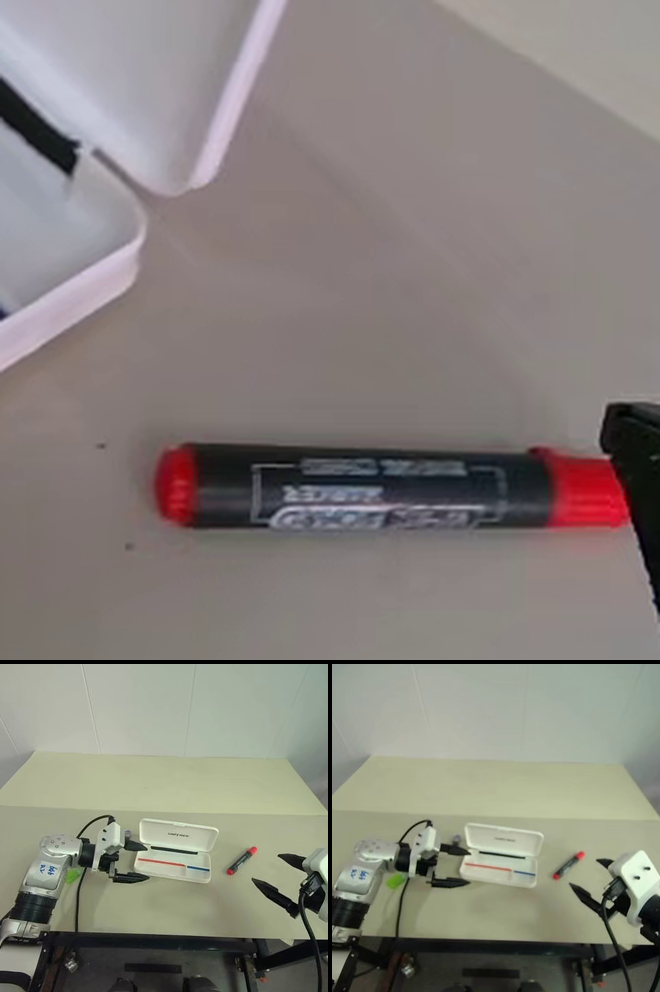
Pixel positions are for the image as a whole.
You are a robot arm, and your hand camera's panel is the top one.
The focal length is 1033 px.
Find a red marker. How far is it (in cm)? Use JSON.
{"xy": [390, 489], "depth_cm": 24.6}
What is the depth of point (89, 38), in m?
0.266
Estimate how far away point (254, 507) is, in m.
0.236
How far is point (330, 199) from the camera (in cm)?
30.7
